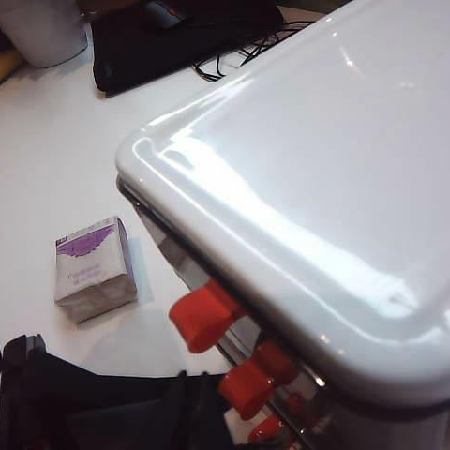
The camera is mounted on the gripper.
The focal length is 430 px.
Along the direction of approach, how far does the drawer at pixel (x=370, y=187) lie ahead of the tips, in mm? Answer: 32 mm
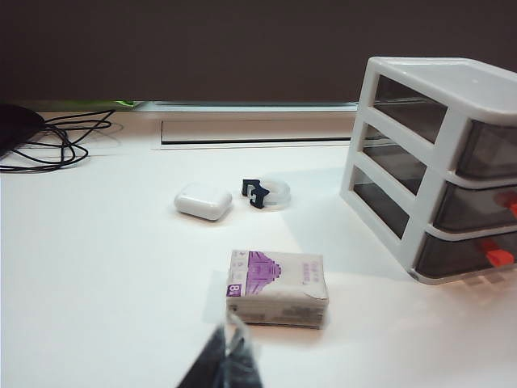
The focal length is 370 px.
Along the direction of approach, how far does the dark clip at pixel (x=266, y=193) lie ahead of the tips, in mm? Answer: 291 mm
